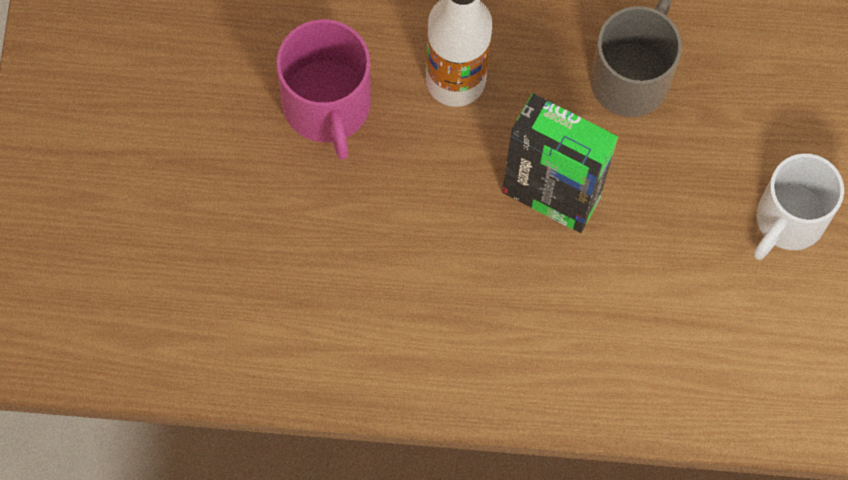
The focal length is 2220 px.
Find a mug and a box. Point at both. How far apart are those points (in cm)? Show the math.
Mug: at (635, 60), depth ≈ 221.4 cm
Box: at (557, 162), depth ≈ 202.0 cm
Offset across the image ≈ 14.1 cm
Depth offset = 221.4 - 202.0 = 19.4 cm
Distance = sqrt(offset across the image^2 + depth offset^2) = sqrt(14.1^2 + 19.4^2) = 24.0 cm
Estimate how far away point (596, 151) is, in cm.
199.9
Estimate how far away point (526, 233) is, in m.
2.161
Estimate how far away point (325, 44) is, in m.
2.169
